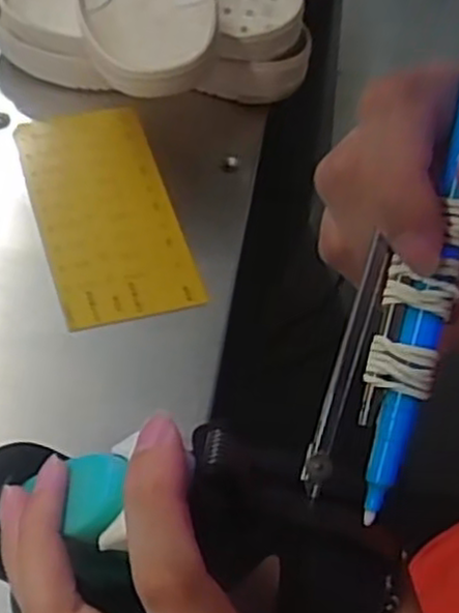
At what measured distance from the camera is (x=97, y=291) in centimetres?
51.7

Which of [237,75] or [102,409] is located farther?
[237,75]

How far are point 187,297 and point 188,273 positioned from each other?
20 mm

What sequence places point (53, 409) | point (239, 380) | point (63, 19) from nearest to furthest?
point (53, 409) → point (63, 19) → point (239, 380)

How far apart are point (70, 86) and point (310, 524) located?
1.632ft

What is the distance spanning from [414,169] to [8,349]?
0.355 meters

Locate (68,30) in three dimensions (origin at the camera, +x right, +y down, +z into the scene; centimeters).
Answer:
(-12.2, -20.3, 59.8)

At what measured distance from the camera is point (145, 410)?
0.473 meters

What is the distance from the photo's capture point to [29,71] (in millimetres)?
612

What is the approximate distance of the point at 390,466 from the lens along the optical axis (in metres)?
0.199

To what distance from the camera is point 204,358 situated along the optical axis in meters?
0.496

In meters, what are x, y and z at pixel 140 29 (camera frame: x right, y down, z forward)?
(-0.065, -0.192, 0.569)

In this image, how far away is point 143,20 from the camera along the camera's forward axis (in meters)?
0.573

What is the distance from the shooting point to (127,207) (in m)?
0.561

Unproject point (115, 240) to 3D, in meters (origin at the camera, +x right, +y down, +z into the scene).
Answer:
(-0.081, -0.045, 0.542)

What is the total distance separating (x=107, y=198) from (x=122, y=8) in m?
0.135

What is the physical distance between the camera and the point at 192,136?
620 millimetres

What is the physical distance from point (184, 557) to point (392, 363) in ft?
0.242

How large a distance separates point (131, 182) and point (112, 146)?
4.1cm

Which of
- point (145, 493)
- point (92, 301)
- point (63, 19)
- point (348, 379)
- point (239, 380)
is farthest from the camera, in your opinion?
point (239, 380)

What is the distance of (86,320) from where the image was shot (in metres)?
0.503

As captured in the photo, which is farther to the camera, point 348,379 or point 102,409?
point 102,409

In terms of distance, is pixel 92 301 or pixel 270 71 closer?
pixel 92 301
